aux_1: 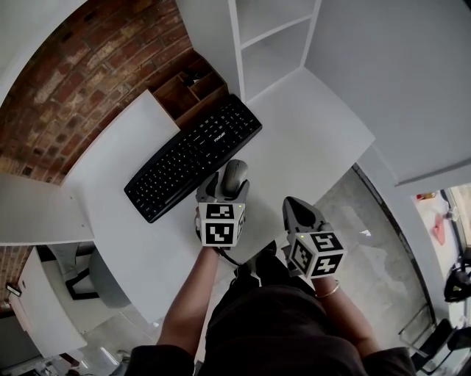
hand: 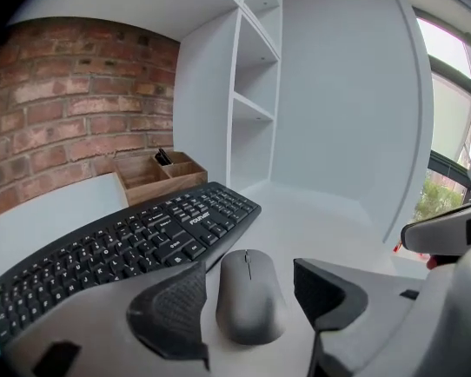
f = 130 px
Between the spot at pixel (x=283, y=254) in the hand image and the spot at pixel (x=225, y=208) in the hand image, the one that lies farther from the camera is the spot at pixel (x=225, y=208) in the hand image.
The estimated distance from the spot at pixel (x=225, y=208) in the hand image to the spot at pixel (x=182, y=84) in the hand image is 0.379 meters.
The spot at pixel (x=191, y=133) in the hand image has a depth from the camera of 0.349 meters.
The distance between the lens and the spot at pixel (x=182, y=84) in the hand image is 0.324 meters.
